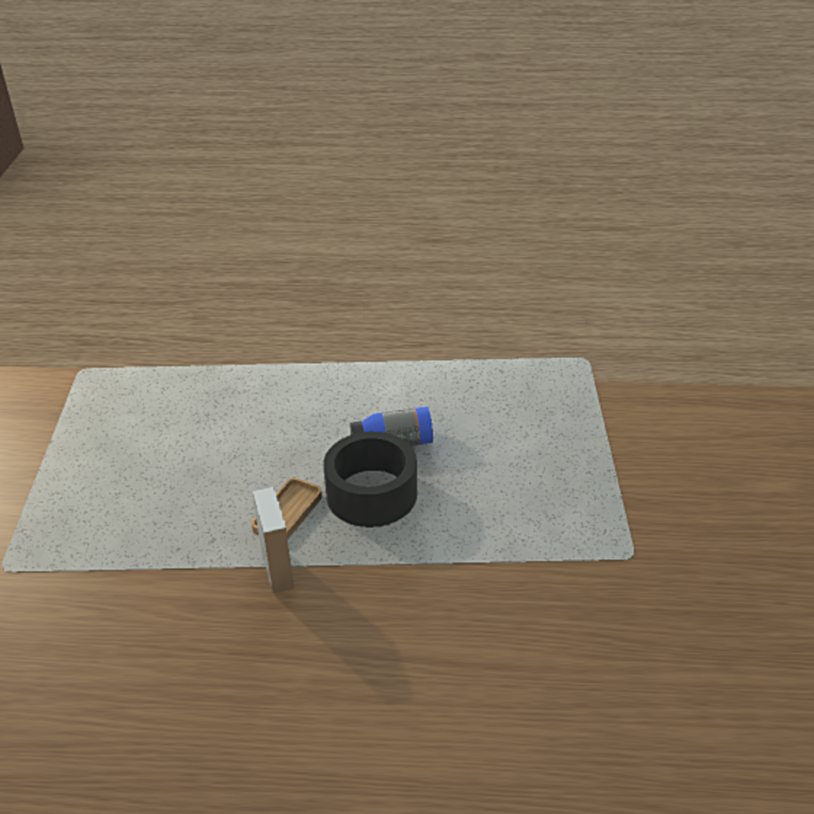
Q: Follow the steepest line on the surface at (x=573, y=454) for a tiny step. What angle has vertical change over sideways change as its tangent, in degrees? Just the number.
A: 0
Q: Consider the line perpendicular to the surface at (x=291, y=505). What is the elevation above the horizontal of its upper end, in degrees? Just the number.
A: 89
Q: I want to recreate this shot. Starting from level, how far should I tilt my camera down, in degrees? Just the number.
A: 39
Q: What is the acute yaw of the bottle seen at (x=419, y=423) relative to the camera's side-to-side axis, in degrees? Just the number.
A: 11
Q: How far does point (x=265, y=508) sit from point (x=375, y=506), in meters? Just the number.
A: 0.130
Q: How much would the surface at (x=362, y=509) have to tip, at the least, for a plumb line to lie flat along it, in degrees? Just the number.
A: 0
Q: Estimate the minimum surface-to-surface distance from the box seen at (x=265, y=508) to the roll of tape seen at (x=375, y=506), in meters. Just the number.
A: 0.069
